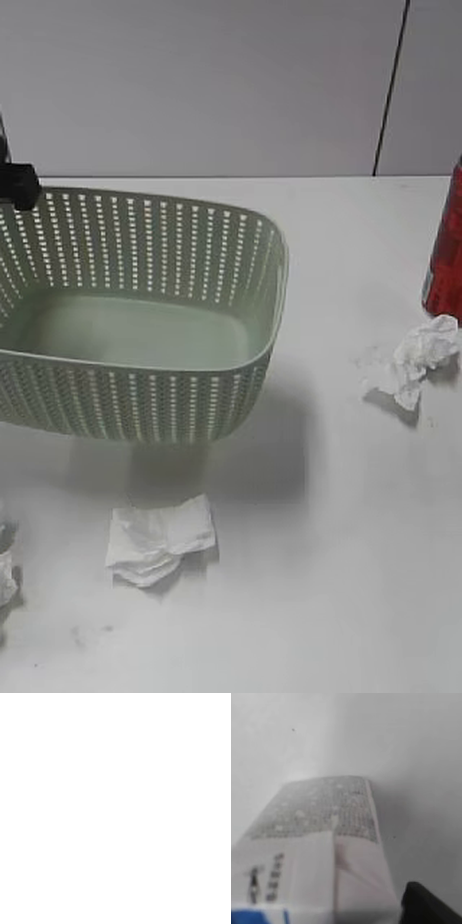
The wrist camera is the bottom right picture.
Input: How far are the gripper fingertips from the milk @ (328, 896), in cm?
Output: 6.6
